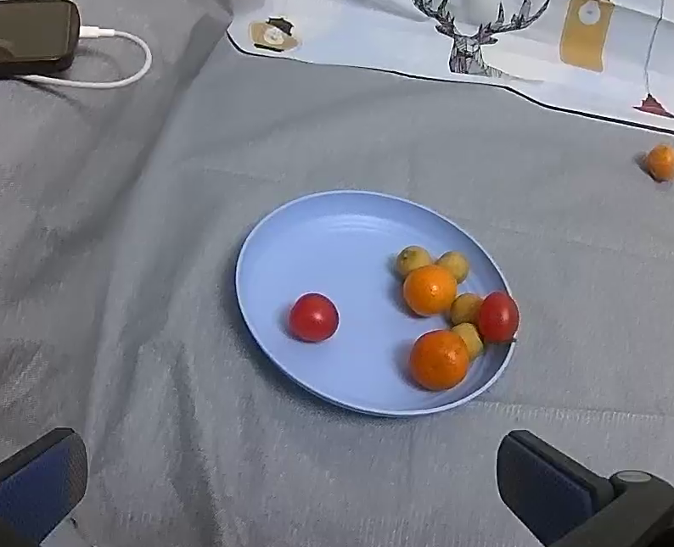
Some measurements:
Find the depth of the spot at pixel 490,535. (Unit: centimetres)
Roughly 34.8 cm.
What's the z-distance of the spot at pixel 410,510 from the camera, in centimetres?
Roughly 35.3 cm.
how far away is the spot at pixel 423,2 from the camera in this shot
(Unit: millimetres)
Roughly 734 mm.
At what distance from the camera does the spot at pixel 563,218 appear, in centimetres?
Roughly 56.2 cm.
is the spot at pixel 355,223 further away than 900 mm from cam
No.
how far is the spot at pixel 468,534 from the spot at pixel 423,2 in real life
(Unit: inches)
Roughly 24.7 in.
